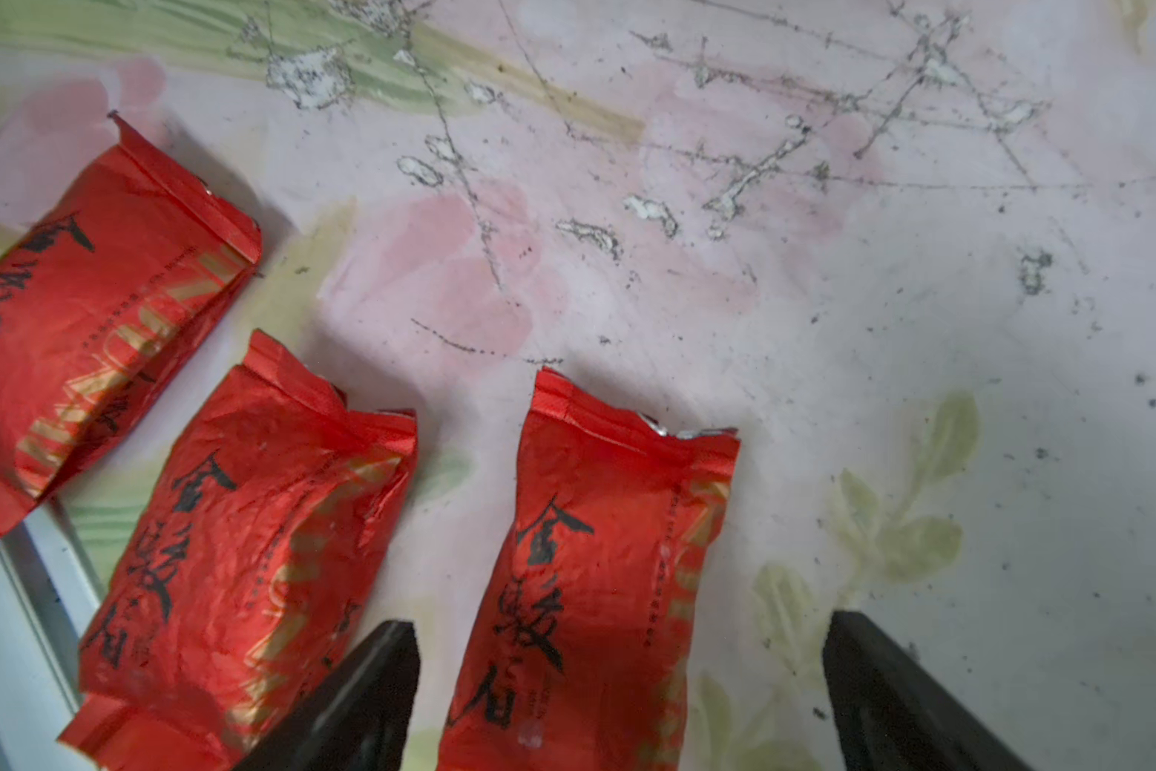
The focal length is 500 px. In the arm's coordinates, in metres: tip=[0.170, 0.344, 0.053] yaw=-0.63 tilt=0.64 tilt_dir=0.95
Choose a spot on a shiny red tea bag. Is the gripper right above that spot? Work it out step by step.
Shiny red tea bag: at (52, 355)
Where the gripper would land: (619, 618)
Offset right in the picture ≈ -0.148 m
Offset up in the picture ≈ 0.055 m
Picture right, in the arm's axes = (cos(yaw), sin(yaw)) = (cos(-0.63), sin(-0.63)) = (0.808, -0.589)
Picture up, in the arm's axes = (-sin(yaw), cos(yaw)) = (0.589, 0.808)
Move = offset right × picture right + offset up × picture up = -0.148 × (0.808, -0.589) + 0.055 × (0.589, 0.808) = (-0.087, 0.132) m
Goal = tip + move = (0.170, 0.344) + (-0.087, 0.132) = (0.083, 0.476) m
Distance to move = √((-0.087)² + 0.132²) = 0.158 m
Lined up (within 0.02 m)? 0.158 ≥ 0.02, so no
